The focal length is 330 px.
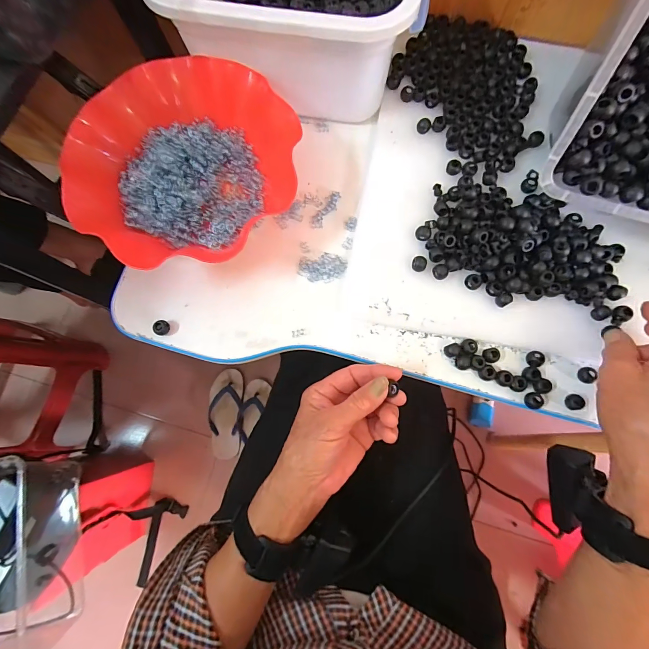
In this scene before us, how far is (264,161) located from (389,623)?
480mm

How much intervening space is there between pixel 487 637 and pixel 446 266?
38.1cm

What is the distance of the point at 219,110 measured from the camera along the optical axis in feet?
1.208

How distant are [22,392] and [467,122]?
1369mm

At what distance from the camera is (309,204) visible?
0.374m

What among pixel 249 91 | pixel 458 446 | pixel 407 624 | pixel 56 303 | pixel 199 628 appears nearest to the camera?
pixel 199 628

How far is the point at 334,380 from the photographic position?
0.311 metres

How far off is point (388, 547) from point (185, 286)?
351 mm

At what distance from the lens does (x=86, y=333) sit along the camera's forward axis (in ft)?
3.357

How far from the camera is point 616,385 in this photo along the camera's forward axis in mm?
254

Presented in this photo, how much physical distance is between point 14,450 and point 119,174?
0.831 meters

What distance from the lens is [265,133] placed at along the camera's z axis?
1.233 feet

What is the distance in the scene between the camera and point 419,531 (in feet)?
1.162

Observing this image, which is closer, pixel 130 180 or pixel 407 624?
pixel 407 624

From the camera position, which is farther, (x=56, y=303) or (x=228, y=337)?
(x=56, y=303)

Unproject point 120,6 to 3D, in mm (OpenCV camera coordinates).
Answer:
(-258, -403, 424)

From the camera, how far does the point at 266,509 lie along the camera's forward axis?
290 mm

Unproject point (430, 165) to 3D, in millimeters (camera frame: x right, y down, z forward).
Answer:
(116, -174, 366)

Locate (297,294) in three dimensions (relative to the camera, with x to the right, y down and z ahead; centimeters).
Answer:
(-2.9, -3.1, 35.3)

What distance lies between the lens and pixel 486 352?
328mm

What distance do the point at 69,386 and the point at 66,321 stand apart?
0.748 feet

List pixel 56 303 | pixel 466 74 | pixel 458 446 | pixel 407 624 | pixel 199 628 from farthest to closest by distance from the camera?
pixel 56 303, pixel 458 446, pixel 466 74, pixel 407 624, pixel 199 628

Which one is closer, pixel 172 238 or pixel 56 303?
pixel 172 238
